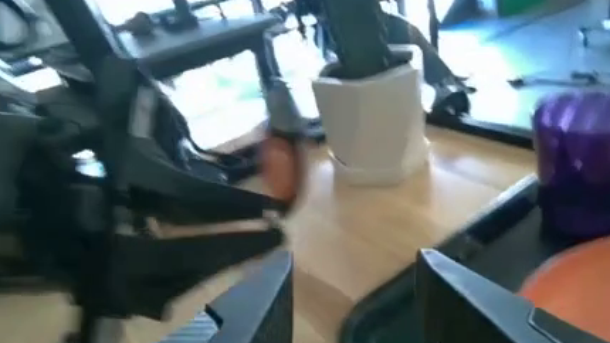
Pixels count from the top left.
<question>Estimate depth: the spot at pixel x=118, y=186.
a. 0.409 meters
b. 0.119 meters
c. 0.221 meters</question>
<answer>c. 0.221 meters</answer>
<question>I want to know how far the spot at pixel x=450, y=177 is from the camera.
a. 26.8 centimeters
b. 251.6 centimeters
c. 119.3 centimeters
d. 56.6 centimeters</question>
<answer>d. 56.6 centimeters</answer>
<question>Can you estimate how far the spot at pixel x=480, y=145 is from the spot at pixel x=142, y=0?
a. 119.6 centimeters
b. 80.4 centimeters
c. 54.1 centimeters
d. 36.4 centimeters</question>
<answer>a. 119.6 centimeters</answer>
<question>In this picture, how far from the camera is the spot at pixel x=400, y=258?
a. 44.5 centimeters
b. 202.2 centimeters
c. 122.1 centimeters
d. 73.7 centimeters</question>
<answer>a. 44.5 centimeters</answer>
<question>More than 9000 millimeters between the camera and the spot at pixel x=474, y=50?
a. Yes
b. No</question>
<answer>b. No</answer>
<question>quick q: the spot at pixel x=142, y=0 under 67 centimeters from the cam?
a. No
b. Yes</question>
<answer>a. No</answer>
